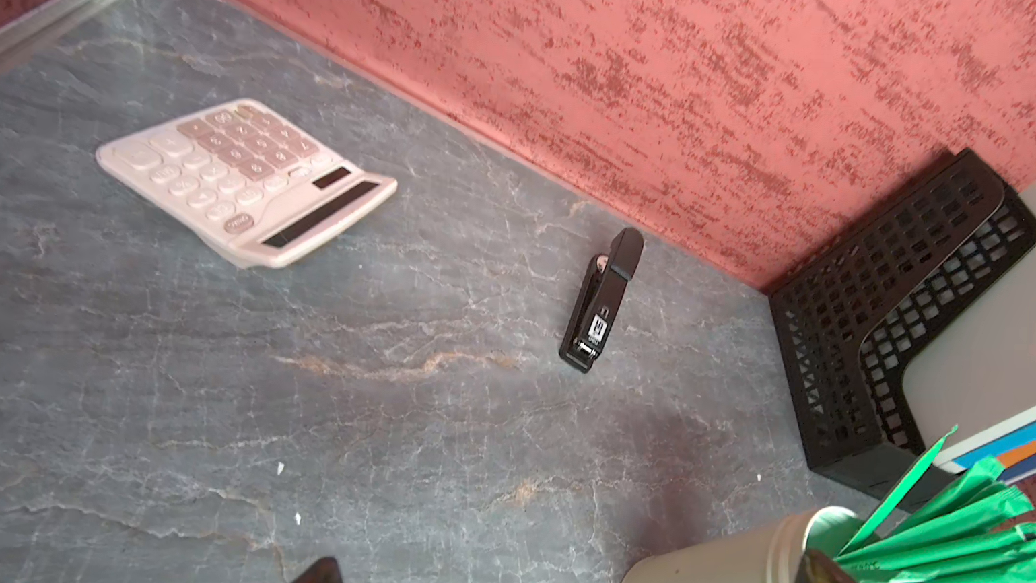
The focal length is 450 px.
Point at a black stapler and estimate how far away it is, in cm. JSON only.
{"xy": [612, 267], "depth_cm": 43.5}
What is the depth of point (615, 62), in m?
0.474
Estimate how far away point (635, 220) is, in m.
0.605
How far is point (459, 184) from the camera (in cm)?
45.6
